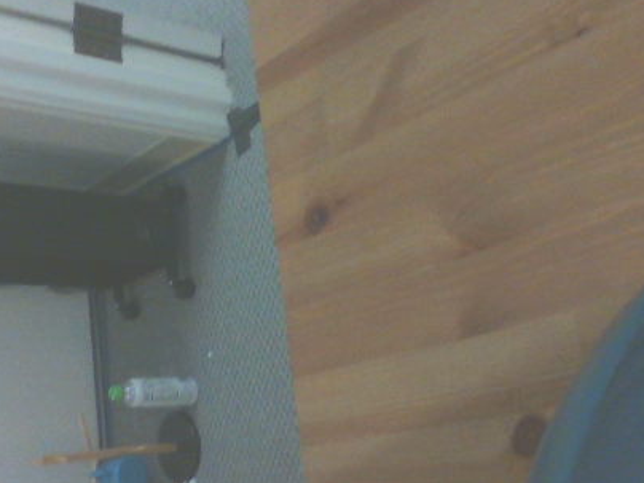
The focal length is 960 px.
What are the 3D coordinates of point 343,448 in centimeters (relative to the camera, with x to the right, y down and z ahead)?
(1.3, 12.1, 56.2)

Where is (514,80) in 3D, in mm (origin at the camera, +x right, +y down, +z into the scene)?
(97, -81, 495)

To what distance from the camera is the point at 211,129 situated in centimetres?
124.8

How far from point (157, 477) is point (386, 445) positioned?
2.906 feet

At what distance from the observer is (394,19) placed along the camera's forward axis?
56.4 cm

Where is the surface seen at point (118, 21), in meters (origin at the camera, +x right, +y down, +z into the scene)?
(-0.249, -0.270, 1.193)

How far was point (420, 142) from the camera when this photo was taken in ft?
1.769

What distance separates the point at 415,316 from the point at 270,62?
0.717 ft

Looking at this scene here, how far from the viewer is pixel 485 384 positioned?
48.8cm

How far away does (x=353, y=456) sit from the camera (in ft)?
1.824

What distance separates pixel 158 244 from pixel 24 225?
192mm

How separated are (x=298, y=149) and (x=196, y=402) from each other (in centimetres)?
75.4

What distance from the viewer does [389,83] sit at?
562 mm

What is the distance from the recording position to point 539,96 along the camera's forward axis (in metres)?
0.482

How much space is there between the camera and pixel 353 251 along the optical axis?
0.571 metres

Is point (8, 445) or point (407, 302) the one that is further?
point (8, 445)

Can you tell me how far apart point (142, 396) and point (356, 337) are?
31.48 inches

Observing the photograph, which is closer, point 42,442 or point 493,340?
point 493,340

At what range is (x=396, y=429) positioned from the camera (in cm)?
53.2

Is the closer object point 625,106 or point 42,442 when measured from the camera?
point 625,106

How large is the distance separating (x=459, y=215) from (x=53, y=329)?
1.121 metres
